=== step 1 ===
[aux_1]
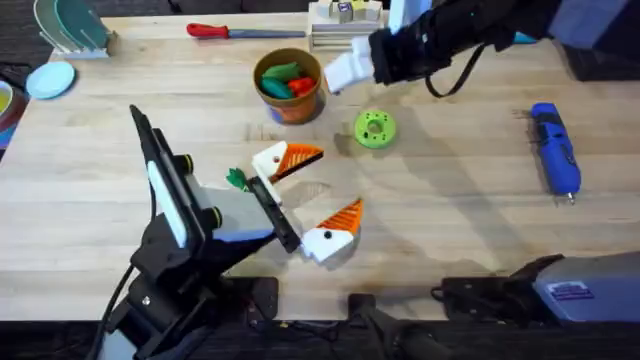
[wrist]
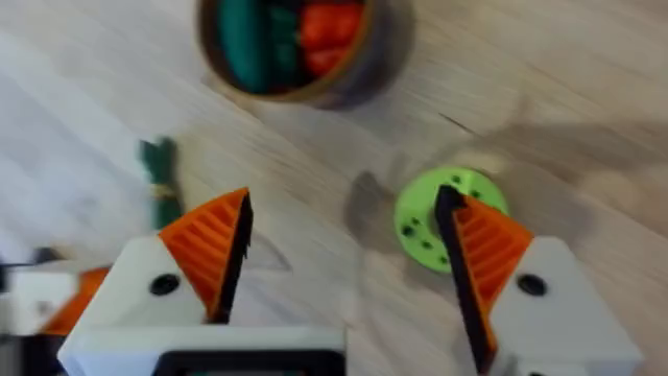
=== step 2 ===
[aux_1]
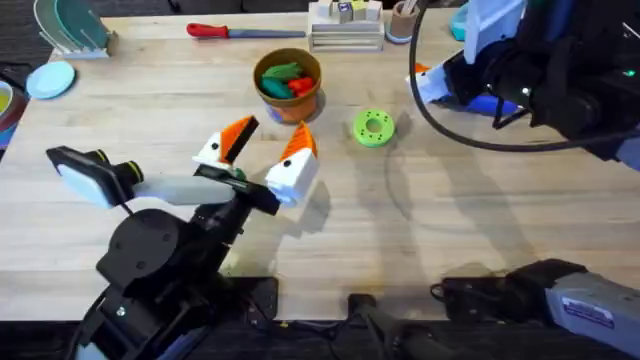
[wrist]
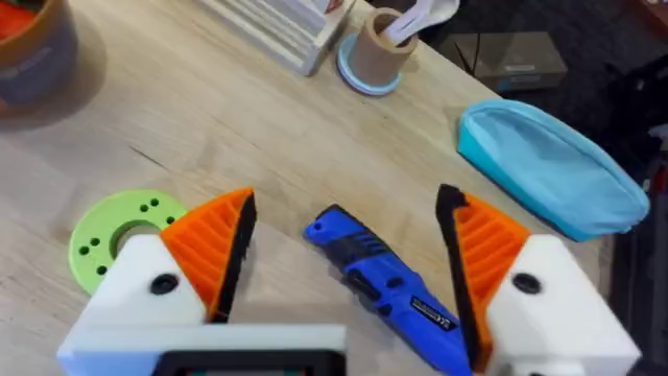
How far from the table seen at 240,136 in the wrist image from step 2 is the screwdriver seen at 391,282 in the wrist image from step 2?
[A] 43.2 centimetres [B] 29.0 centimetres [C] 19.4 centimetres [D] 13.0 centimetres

C

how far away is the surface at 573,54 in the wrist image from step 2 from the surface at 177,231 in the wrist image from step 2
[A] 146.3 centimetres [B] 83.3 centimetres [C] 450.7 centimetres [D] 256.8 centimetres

D

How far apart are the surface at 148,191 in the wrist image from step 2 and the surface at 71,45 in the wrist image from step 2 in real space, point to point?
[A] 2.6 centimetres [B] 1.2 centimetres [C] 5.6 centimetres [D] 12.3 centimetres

D

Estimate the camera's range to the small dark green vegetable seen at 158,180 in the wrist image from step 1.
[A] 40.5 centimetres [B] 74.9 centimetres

A

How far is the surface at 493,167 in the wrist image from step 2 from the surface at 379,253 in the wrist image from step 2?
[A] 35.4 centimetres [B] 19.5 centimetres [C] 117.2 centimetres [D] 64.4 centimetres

B

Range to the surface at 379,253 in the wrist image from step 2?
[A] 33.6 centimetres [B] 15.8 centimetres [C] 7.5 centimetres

A

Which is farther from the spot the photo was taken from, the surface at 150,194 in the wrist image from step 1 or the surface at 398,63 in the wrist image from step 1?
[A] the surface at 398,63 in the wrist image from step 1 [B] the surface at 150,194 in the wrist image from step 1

B

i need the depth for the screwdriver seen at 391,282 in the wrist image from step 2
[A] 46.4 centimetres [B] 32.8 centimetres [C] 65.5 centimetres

B

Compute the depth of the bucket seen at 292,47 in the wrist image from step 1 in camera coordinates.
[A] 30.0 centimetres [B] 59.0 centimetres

A

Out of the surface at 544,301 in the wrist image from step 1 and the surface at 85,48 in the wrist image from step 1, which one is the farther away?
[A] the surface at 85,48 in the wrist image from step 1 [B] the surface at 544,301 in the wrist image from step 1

A

